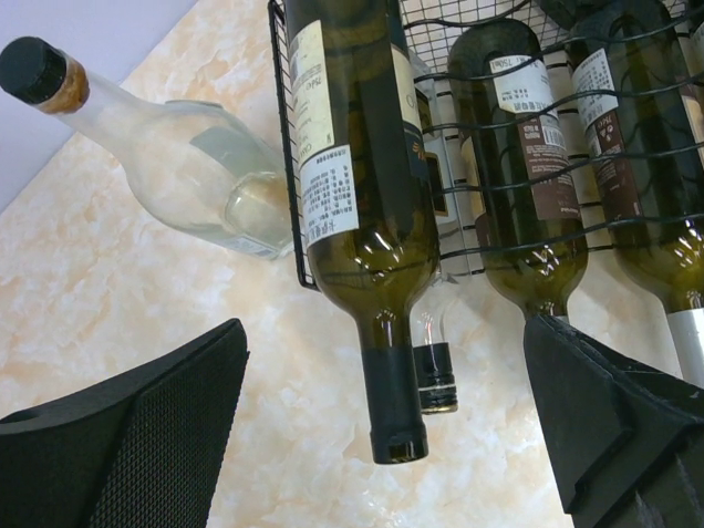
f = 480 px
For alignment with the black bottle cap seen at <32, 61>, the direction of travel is left.
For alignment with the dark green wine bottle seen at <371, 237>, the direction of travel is left.
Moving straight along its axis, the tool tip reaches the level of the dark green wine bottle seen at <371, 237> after 3.4in.
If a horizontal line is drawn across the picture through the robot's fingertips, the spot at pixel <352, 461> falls below it.
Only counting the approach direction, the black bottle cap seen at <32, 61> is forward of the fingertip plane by 4.8in.
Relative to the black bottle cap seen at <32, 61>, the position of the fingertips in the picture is lower.
